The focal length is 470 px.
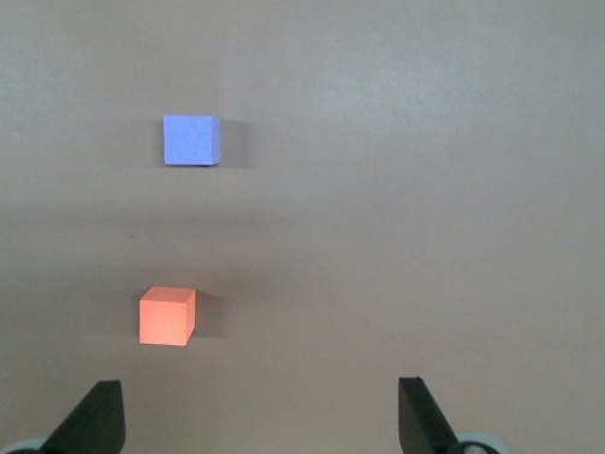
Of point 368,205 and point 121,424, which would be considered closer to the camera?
point 121,424

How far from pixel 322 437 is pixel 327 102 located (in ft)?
1.623

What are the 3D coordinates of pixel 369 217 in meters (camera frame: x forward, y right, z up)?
(0.652, 0.093, 0.014)

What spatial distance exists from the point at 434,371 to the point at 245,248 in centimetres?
33.1

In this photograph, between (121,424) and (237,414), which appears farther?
(237,414)

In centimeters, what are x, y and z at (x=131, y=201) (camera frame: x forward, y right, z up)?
(65.0, -24.0, 3.6)

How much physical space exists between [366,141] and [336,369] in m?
0.334

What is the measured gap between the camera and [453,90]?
62.0 centimetres

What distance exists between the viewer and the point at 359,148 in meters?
0.634

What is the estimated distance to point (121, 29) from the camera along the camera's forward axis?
23.89 inches

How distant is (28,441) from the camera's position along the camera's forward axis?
721mm

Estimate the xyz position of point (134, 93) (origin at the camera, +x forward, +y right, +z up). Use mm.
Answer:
(622, -227, 180)

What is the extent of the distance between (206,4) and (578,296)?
65.2cm

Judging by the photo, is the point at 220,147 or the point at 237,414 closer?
the point at 220,147

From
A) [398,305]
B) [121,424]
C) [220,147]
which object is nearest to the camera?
[121,424]

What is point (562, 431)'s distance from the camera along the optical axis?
71.1 cm

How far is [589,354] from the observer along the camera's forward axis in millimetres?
688

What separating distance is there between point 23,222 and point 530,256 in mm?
720

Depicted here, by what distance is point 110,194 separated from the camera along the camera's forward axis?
649 mm

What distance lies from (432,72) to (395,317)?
0.343 meters

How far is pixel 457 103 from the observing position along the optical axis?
623mm

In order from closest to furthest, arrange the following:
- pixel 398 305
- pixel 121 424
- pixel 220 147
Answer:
1. pixel 121 424
2. pixel 220 147
3. pixel 398 305

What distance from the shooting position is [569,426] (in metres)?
0.709
